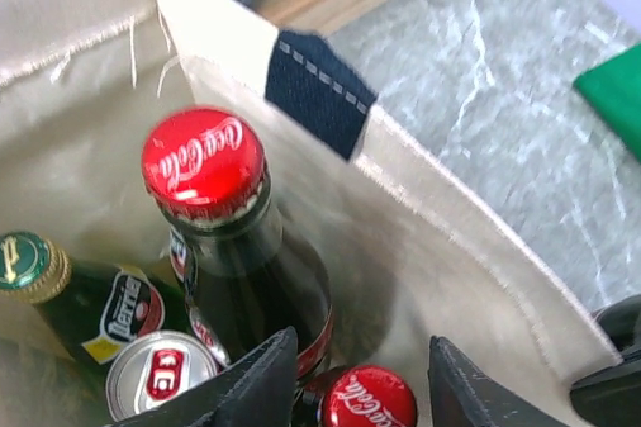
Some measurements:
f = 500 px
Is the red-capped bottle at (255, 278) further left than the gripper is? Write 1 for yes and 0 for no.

1

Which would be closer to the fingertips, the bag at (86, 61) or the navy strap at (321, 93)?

the navy strap

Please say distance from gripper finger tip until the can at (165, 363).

0.136 m

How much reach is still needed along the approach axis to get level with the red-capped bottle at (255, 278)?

0.020 m

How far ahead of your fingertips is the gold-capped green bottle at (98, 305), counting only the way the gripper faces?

0.061 m

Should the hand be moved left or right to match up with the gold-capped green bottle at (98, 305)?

left

